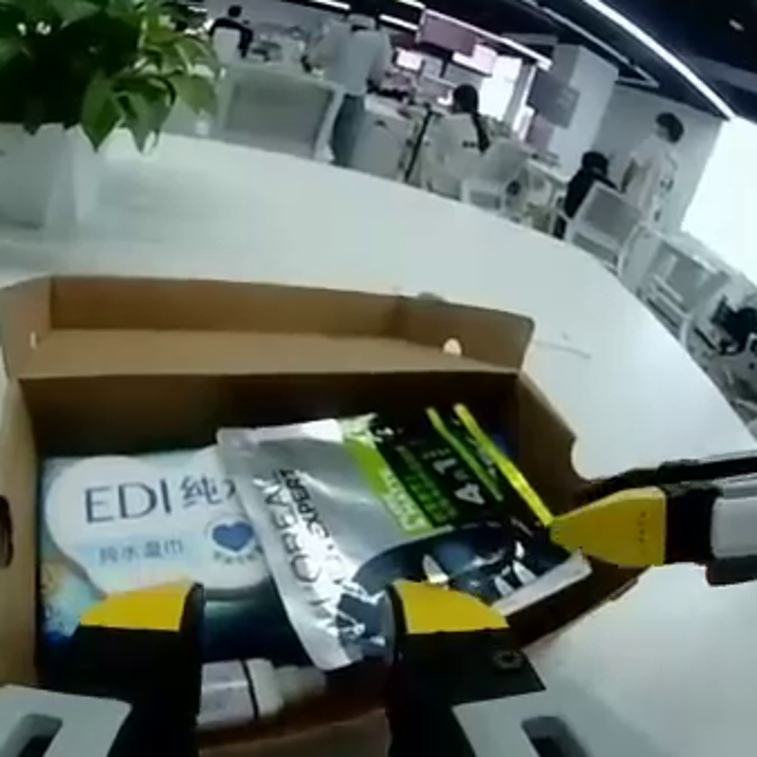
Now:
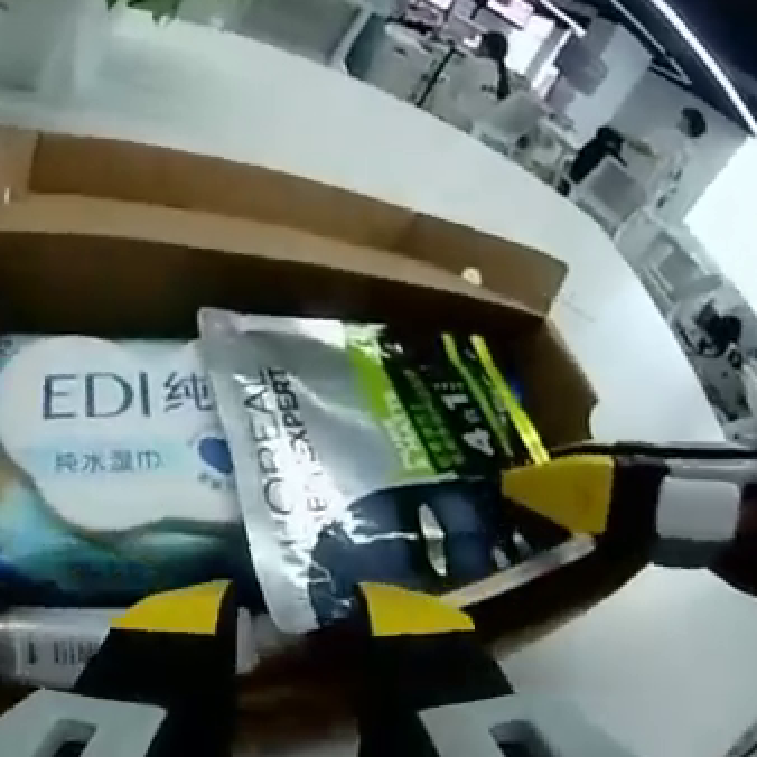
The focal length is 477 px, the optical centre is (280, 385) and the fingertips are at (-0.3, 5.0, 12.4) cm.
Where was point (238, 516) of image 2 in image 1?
[265, 584]
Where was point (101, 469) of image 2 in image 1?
[137, 557]
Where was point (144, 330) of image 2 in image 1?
[162, 444]
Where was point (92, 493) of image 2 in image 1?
[132, 576]
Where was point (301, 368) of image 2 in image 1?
[307, 465]
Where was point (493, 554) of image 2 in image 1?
[497, 585]
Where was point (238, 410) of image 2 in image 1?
[261, 507]
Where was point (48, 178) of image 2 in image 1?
[65, 315]
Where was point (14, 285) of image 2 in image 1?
[51, 418]
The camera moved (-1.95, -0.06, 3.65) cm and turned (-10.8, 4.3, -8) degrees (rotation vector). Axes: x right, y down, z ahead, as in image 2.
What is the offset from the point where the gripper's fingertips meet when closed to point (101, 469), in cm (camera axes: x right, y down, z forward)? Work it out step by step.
Same point in image 1: (137, 557)
Lens distortion: too large to triangulate
Estimated depth ≈ 13.5 cm
Right of the camera ≈ -5.4 cm
Down from the camera ≈ 2.5 cm
From the fingertips = (right, down, depth) − fingertips = (-5.4, 2.5, 13.5) − (-0.3, 5.0, 12.4) = (-5.1, -2.5, 1.1) cm
Between the fingers? no
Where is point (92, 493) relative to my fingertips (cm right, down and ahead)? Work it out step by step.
Same point in image 1: (132, 576)
Lens distortion: too large to triangulate
Estimated depth ≈ 13.0 cm
Right of the camera ≈ -5.5 cm
Down from the camera ≈ 3.2 cm
From the fingertips = (right, down, depth) − fingertips = (-5.5, 3.2, 13.0) − (-0.3, 5.0, 12.4) = (-5.2, -1.8, 0.6) cm
Between the fingers? no
